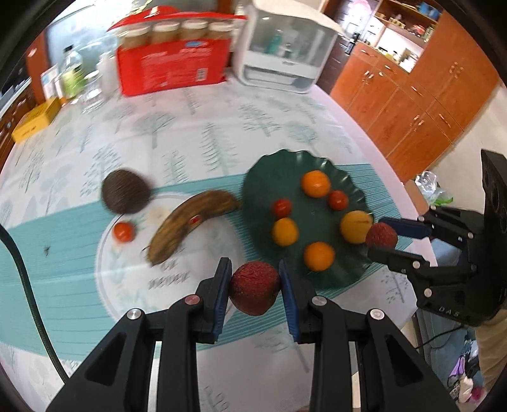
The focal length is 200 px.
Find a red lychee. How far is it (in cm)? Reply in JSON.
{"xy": [254, 287], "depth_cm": 9.8}
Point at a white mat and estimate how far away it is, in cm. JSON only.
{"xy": [133, 285], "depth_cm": 19.5}
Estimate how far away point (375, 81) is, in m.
1.278
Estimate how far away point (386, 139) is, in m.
1.433
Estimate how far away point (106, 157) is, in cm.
26.6
